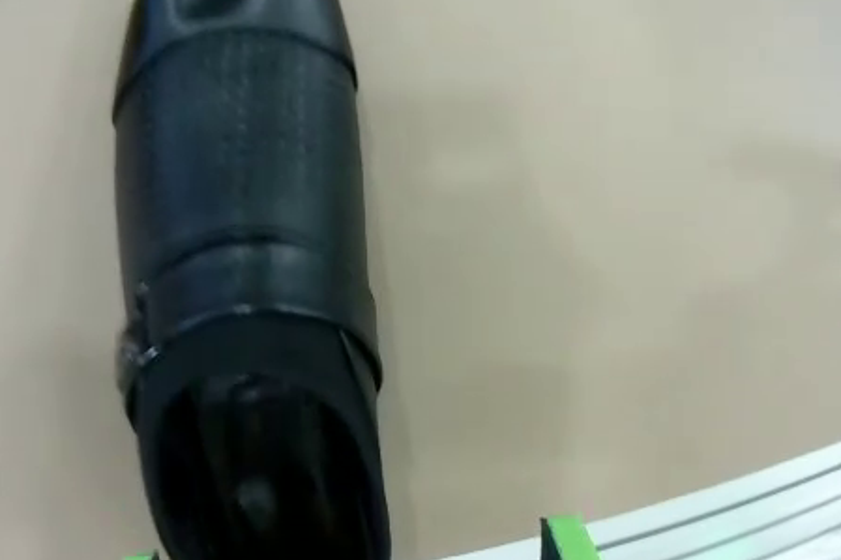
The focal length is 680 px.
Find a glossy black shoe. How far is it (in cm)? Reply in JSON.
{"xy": [250, 366], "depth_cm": 16.7}
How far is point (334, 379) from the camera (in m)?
0.171
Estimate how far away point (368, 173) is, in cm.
25.1
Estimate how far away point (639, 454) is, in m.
0.286
